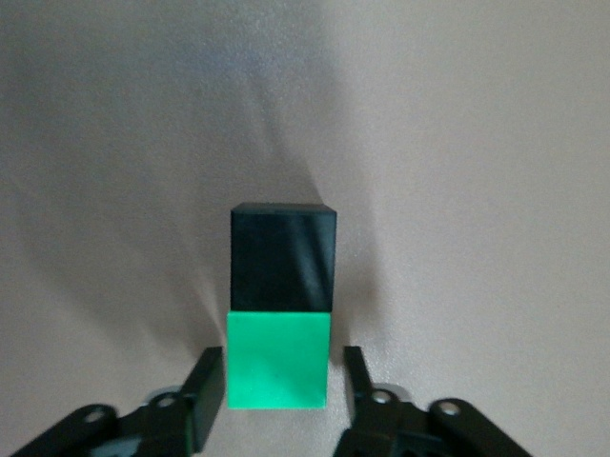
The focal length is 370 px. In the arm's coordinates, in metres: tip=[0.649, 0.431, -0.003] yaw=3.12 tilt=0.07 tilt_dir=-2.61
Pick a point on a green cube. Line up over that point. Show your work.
Green cube: at (277, 363)
Going straight down, the gripper lands at: (283, 364)
Error right in the image ≈ -0.001 m
Error up in the image ≈ 0.020 m
Image right, in the arm's axes = (cos(yaw), sin(yaw)) = (cos(3.12), sin(3.12)) = (-1.000, 0.022)
Image up, in the arm's axes = (-sin(yaw), cos(yaw)) = (-0.022, -1.000)
Move = error right × image right + error up × image up = -0.001 × (-1.000, 0.022) + 0.020 × (-0.022, -1.000) = (0.001, -0.020) m
Target = tip + move = (0.649, 0.431) + (0.001, -0.020) = (0.650, 0.411) m
Length of the move = √(0.001² + (-0.020)²) = 0.02002 m
Lined up before the move (within 0.02 m)? 0.02002 ≥ 0.02, so no
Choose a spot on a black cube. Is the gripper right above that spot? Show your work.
Black cube: at (283, 256)
Going straight down, the gripper lands at: (283, 364)
Error right in the image ≈ 0.001 m
Error up in the image ≈ 0.055 m
Image right, in the arm's axes = (cos(yaw), sin(yaw)) = (cos(3.12), sin(3.12)) = (-1.000, 0.022)
Image up, in the arm's axes = (-sin(yaw), cos(yaw)) = (-0.022, -1.000)
Move = error right × image right + error up × image up = 0.001 × (-1.000, 0.022) + 0.055 × (-0.022, -1.000) = (-0.002, -0.055) m
Target = tip + move = (0.649, 0.431) + (-0.002, -0.055) = (0.647, 0.376) m
Length of the move = √((-0.002)² + (-0.055)²) = 0.055 m
Lined up (within 0.02 m)? 0.055 ≥ 0.02, so no
